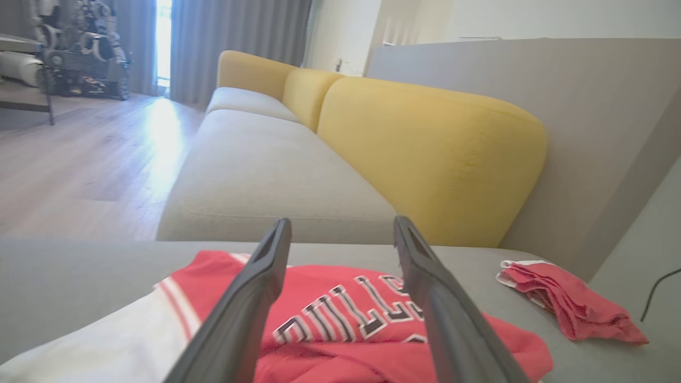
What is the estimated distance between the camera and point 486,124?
1.931 feet

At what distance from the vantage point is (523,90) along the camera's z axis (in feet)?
2.557

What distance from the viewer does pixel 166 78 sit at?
294.6 centimetres

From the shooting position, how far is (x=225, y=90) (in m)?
2.152

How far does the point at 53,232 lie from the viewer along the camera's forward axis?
768mm

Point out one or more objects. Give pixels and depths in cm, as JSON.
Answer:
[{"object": "wooden floor", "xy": [80, 165], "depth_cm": 116.7}, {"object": "yellow backrest", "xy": [425, 155], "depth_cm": 69.9}]

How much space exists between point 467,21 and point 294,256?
1.574m

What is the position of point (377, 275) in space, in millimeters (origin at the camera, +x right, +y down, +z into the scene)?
(42, 81, 291)

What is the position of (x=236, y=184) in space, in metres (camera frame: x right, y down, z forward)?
(-0.231, -0.042, 0.579)

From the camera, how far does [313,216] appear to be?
57.6 cm

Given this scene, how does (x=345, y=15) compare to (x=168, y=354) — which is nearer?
(x=168, y=354)

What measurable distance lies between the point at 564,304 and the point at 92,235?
1192mm

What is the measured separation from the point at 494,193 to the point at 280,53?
3375mm

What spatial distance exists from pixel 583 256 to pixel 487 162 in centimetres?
38.5

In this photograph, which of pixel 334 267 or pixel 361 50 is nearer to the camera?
pixel 334 267

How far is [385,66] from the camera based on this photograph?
5.027ft

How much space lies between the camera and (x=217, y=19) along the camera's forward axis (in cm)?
285.7

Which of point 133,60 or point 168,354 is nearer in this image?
point 168,354
